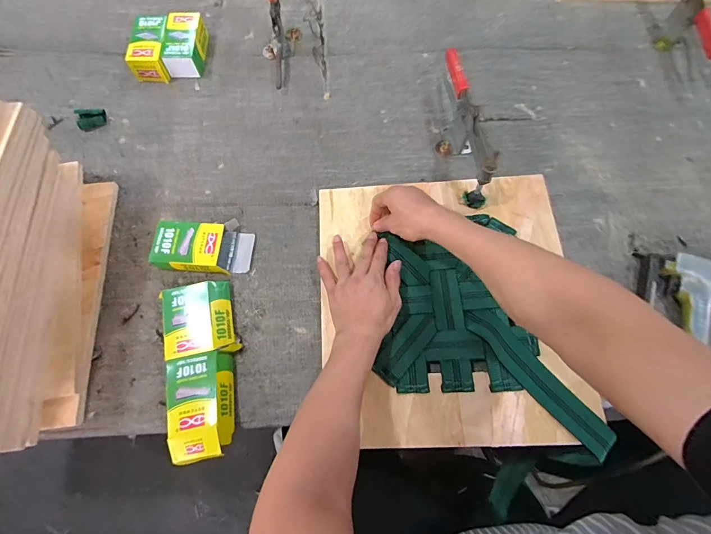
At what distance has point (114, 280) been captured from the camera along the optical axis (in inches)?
24.09

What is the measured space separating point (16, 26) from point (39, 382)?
0.80 metres

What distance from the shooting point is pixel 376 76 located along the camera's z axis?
76.2cm

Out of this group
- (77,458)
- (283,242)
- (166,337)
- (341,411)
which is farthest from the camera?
(77,458)

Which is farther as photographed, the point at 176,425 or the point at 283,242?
the point at 283,242

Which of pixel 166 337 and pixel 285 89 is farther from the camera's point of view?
pixel 285 89

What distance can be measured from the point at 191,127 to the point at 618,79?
871 mm

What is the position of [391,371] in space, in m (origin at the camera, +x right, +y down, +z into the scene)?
(0.054, 0.156, 0.549)

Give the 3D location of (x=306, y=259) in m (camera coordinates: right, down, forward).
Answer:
(-0.082, -0.012, 0.624)

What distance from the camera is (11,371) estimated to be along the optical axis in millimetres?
466

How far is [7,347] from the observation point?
457 mm

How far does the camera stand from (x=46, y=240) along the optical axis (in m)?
0.54

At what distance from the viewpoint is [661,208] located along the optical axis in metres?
0.65

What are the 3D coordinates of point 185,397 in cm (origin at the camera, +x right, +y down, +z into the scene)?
(-24.0, 18.3, 51.7)

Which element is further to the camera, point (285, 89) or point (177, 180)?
point (285, 89)

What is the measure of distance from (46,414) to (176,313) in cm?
21.4

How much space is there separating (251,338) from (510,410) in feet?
1.31

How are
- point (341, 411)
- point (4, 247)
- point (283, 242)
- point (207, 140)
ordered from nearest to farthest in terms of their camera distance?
point (341, 411) < point (4, 247) < point (283, 242) < point (207, 140)

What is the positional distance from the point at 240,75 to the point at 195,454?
699 millimetres

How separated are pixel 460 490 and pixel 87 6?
1.43 m

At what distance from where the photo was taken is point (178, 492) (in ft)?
3.16

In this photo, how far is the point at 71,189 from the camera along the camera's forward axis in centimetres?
60.9

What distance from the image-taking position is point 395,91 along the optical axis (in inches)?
29.50
